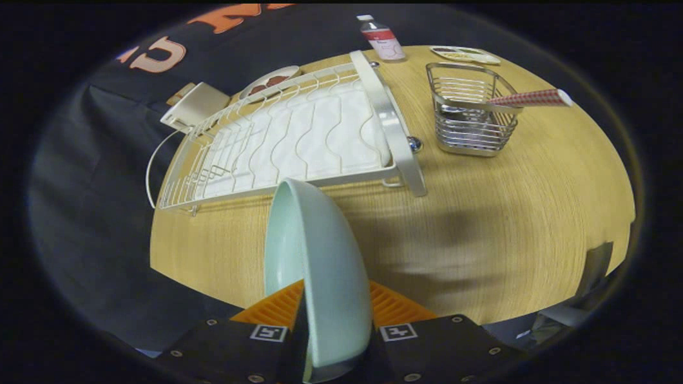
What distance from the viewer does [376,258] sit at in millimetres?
210

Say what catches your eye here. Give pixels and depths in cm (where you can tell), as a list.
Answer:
- spoon (528, 98)
- wire basket (471, 108)
- pale green plate (322, 259)
- white dish rack (296, 140): 31.8 cm
- wooden table (490, 227): 17.2 cm

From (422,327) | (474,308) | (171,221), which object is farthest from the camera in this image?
(171,221)

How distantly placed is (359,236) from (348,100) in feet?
0.791

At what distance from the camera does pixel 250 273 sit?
0.256 metres

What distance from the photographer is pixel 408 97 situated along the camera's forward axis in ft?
0.911

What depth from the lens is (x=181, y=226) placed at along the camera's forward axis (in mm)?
379

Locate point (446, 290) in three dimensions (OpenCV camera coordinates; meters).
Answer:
(0.105, 0.106, 0.167)

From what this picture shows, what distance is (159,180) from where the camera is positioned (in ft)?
2.667

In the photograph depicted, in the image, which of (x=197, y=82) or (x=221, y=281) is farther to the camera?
(x=197, y=82)

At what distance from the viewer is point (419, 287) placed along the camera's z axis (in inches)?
7.04

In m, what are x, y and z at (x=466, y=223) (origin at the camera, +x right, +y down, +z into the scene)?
(0.127, 0.033, 0.184)

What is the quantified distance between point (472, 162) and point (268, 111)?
38.0cm

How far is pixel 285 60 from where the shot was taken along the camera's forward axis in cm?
48.1

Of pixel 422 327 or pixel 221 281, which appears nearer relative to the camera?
pixel 422 327

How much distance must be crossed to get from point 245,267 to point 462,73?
0.488m

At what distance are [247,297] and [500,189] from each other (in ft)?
1.165

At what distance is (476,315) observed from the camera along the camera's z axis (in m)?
0.141
